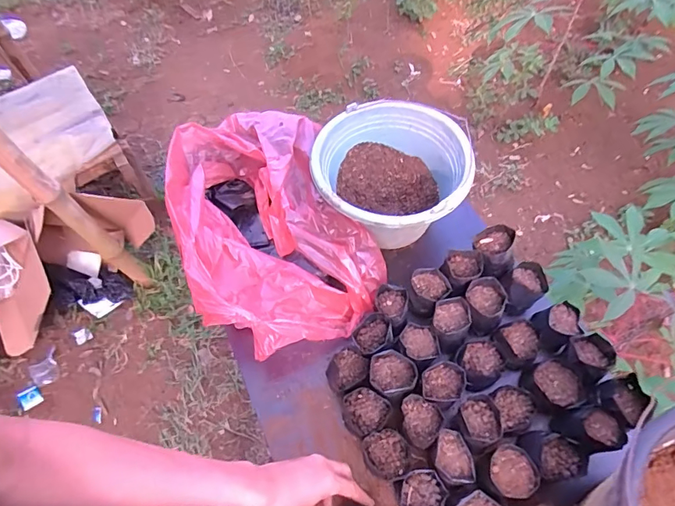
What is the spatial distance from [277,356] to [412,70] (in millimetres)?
2006

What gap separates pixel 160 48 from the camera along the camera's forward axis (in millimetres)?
2367

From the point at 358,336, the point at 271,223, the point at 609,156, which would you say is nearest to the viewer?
the point at 358,336

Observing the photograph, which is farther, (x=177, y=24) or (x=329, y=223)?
(x=177, y=24)

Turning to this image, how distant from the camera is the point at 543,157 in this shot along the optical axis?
6.295ft

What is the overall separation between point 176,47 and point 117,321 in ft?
5.084

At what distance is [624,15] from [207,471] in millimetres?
2654

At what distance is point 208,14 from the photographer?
254.6 centimetres

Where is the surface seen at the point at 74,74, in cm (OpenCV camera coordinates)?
(-93.4, -63.5, 159.6)

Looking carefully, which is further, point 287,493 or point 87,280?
point 87,280

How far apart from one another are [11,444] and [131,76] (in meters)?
2.239

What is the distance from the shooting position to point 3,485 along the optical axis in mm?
316

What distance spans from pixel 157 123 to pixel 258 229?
167.3 cm

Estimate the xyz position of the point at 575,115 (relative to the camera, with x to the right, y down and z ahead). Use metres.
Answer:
(1.063, -0.614, 2.006)

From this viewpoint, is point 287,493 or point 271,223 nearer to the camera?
point 287,493

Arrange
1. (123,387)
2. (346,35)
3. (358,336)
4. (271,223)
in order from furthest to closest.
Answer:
(346,35), (123,387), (271,223), (358,336)

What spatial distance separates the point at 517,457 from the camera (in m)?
0.568

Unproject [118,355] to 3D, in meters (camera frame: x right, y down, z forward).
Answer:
(-0.730, 0.342, 1.498)

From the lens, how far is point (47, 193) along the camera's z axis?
3.599ft

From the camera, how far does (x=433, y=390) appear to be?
635mm

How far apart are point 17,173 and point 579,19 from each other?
2289 millimetres

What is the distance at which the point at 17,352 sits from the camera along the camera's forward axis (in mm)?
1452

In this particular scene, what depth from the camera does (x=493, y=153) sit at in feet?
6.521
